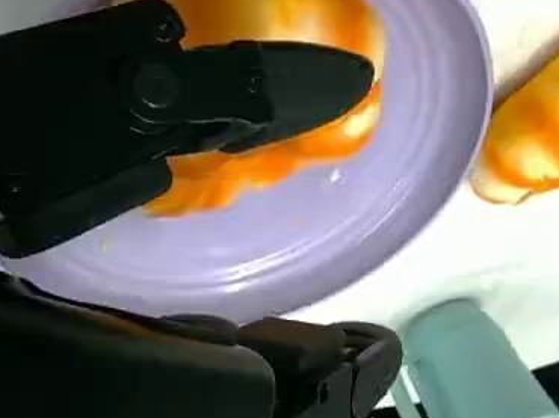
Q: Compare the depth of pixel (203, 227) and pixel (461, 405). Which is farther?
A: Pixel (461, 405)
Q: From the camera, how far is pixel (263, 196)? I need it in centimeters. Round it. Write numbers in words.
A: Twenty-six centimetres
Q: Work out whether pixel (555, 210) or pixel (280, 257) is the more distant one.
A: Pixel (555, 210)
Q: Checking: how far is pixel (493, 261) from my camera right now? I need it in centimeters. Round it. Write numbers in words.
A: Thirty-eight centimetres
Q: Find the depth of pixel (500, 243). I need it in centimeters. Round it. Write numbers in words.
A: Thirty-seven centimetres
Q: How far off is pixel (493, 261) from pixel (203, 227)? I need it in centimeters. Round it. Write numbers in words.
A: Twenty-one centimetres
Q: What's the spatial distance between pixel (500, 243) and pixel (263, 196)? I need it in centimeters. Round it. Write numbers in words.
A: Eighteen centimetres
